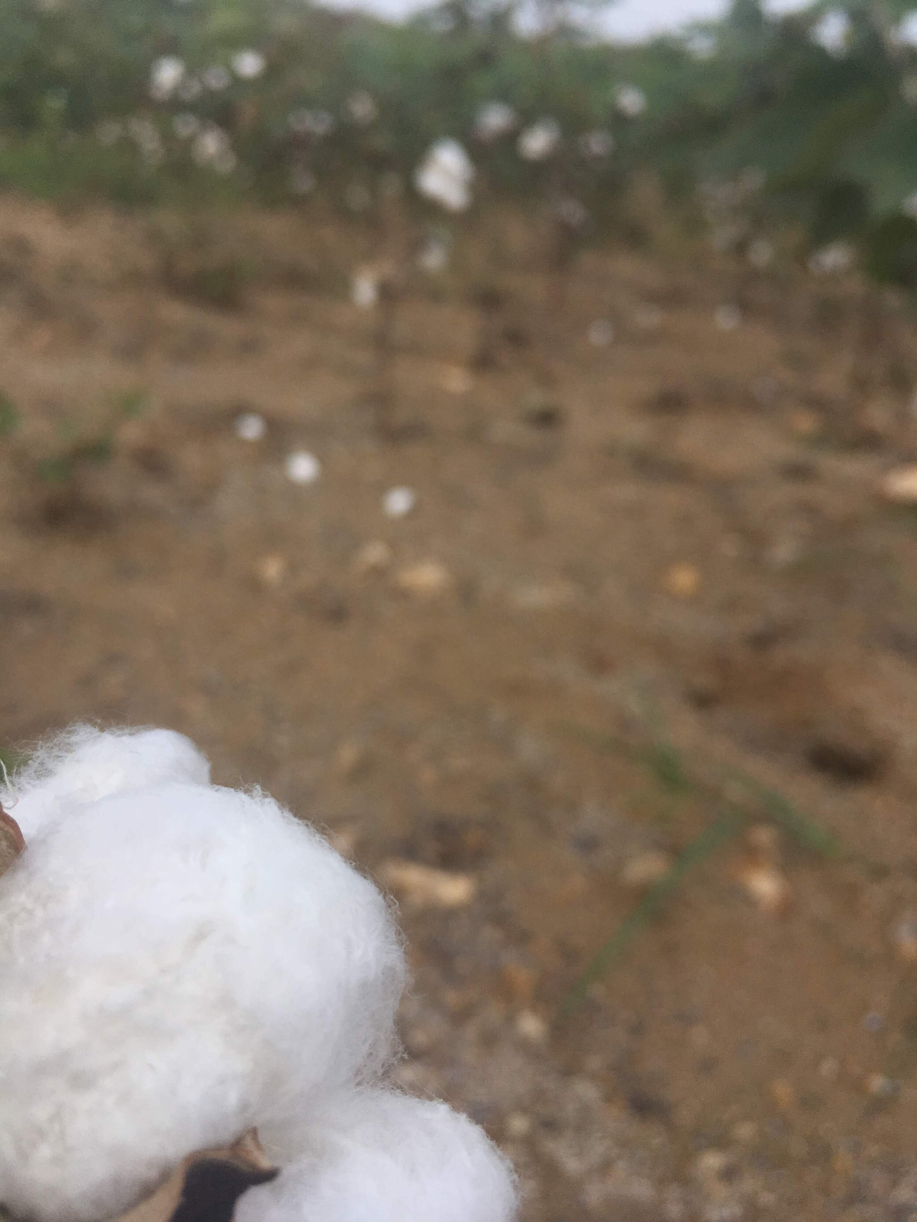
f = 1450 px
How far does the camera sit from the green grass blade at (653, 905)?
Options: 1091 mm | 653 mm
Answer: 653 mm
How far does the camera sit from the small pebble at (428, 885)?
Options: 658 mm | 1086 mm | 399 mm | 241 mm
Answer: 658 mm
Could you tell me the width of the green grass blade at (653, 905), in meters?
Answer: 0.009 m.
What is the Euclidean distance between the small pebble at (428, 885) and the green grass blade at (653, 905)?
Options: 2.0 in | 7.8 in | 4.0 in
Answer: 4.0 in
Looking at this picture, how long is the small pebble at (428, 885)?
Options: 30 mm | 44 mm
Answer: 44 mm
